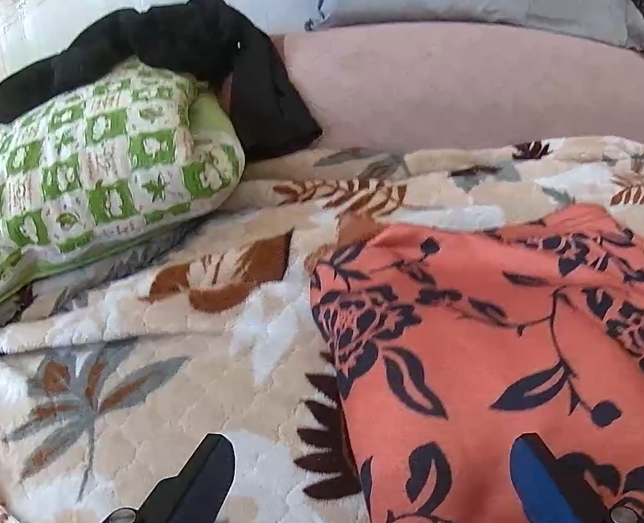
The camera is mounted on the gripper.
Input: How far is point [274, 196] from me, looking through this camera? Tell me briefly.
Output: Maybe 42.7 cm.
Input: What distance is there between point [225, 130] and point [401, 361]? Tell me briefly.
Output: Around 34.2 cm, point to point.
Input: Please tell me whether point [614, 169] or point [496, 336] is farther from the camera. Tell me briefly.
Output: It would be point [614, 169].
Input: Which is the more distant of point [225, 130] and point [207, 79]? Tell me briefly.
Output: Point [207, 79] is farther.
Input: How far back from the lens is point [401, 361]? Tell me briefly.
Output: The depth is 15.0 cm.
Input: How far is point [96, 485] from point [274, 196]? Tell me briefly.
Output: Roughly 33.2 cm in a straight line.
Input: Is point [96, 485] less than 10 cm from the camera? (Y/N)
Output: N
